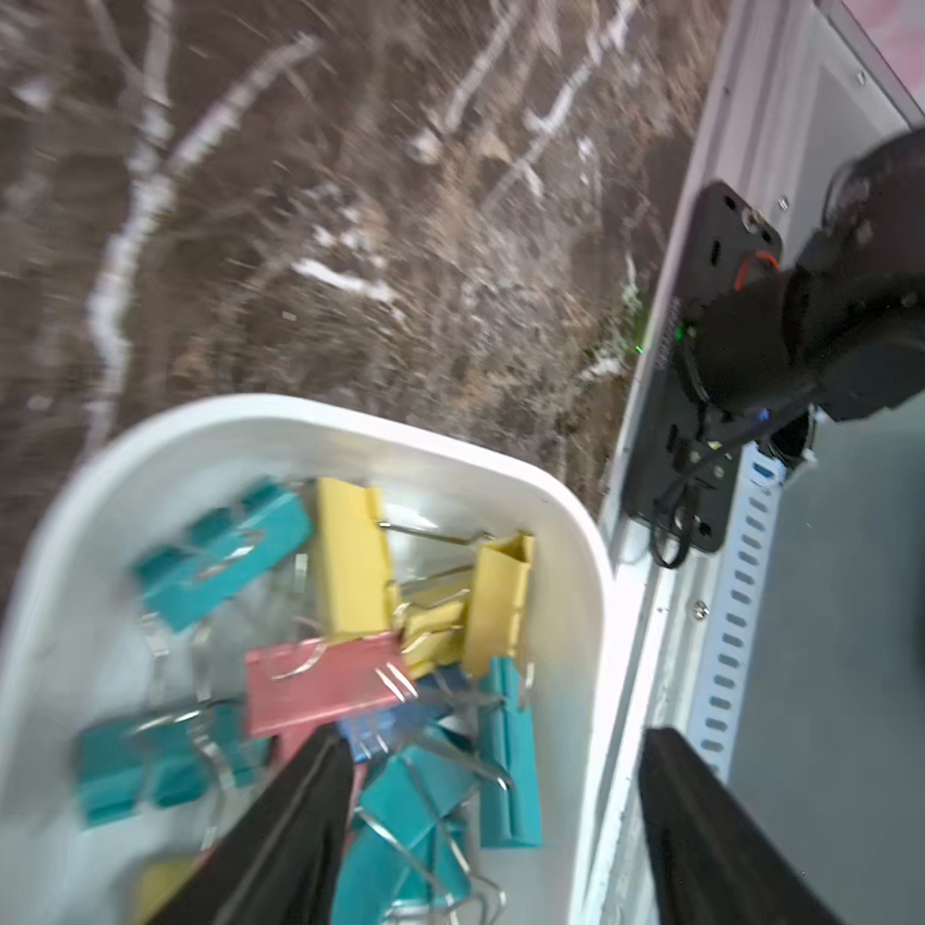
From the middle of the image, which direction, right or left, should a sideways sweep go so that it meets the teal clip at (x=243, y=537) on its way to the border?
left

If the pink clip at (x=355, y=679) were removed, would the number of items to the left of the gripper, from the camera's view, go down?
yes

Which is horizontally closer to the left edge of the image, the blue clip at (x=119, y=753) or the pink clip at (x=355, y=679)?
the blue clip

If you number the objects in this photo along a horizontal line so that the yellow clip at (x=505, y=560) gets a smaller number than the blue clip at (x=119, y=753), do you start counting from the left or right?
right

Scanning the image column by column from right to left, which do you reach first, the teal clip at (x=243, y=537) or the yellow clip at (x=505, y=560)?
the yellow clip

